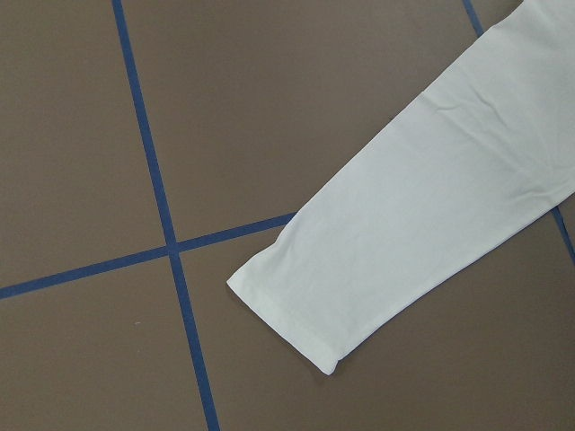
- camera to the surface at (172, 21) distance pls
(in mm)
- about 463 mm
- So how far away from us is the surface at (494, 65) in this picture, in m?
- about 0.482 m
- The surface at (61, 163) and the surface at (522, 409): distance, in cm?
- about 50.7 cm
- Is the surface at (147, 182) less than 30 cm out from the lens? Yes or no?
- no
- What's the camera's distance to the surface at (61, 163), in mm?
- about 416 mm
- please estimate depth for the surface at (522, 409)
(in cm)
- about 39.5 cm
